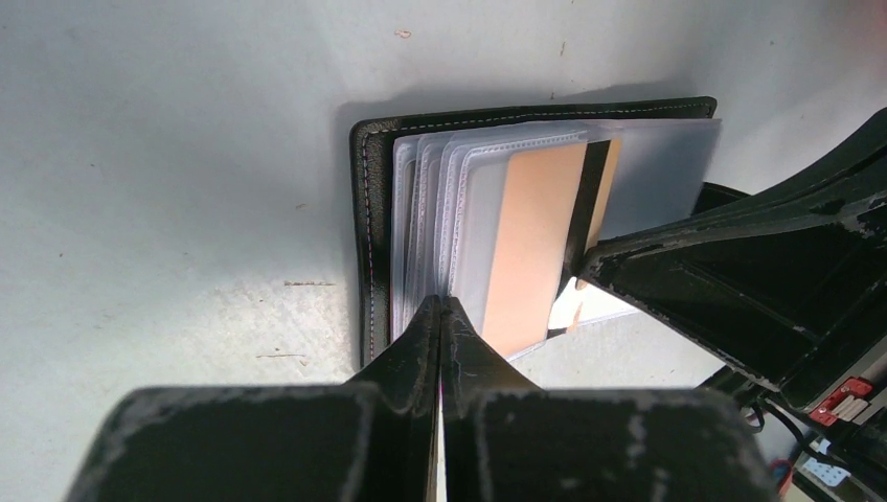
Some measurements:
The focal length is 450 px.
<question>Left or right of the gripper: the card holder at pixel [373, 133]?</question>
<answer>left</answer>
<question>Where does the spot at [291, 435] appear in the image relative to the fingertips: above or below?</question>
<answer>Below</answer>
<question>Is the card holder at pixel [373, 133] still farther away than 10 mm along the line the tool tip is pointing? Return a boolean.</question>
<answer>True</answer>
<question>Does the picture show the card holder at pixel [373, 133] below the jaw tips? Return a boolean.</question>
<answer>False</answer>
